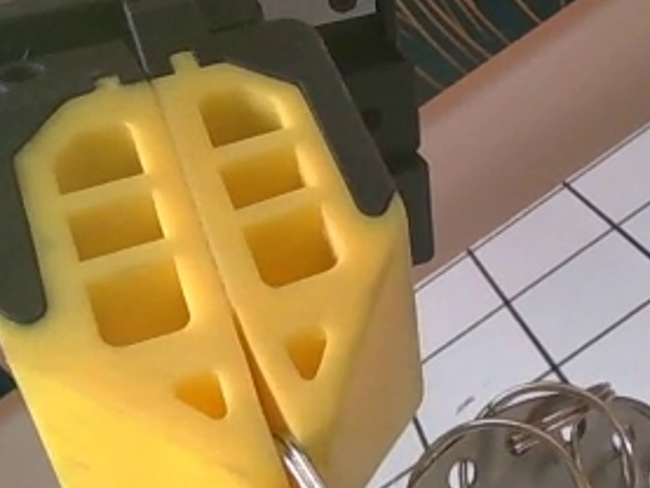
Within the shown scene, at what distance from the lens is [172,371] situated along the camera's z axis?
0.107 meters

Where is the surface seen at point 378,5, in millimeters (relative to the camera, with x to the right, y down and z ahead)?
(10, -45, 174)

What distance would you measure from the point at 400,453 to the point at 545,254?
196 millimetres

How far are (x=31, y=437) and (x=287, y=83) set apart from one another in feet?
2.591

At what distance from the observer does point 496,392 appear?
622 millimetres

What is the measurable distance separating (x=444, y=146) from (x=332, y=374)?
2.355 ft

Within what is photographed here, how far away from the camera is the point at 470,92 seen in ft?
2.609

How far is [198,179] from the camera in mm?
122

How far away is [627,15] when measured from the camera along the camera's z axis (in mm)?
786

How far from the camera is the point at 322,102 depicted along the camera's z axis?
5.13 inches

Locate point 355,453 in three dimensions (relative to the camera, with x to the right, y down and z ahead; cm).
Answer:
(0.4, 2.5, 10.9)

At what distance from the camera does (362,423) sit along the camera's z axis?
11.1cm

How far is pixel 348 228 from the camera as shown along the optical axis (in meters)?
0.118

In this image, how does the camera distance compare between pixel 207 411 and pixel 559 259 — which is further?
pixel 559 259

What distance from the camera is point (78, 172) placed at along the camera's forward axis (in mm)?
127

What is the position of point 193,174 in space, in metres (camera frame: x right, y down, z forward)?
(-0.017, -0.009, 0.123)

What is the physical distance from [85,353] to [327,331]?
0.089 ft

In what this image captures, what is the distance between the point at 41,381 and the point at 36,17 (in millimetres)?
63

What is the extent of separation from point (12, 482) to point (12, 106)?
0.809 m
